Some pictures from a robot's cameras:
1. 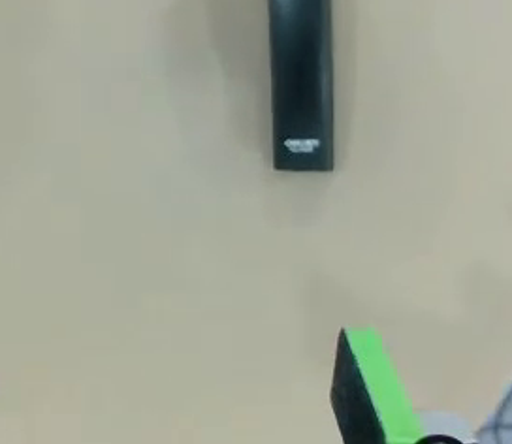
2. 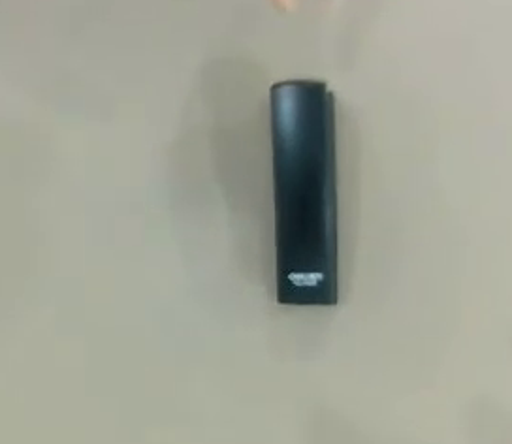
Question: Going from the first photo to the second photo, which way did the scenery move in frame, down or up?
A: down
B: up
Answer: A

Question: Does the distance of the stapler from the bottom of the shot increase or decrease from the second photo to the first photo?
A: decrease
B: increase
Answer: B

